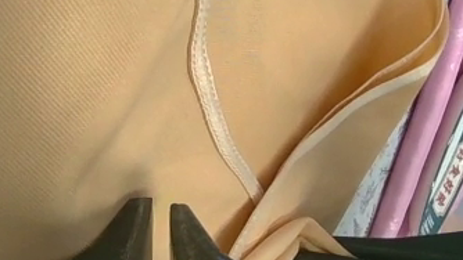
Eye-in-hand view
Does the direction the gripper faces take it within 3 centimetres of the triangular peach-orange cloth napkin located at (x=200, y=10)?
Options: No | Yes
No
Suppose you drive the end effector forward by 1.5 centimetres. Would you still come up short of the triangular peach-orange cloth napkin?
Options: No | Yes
Yes
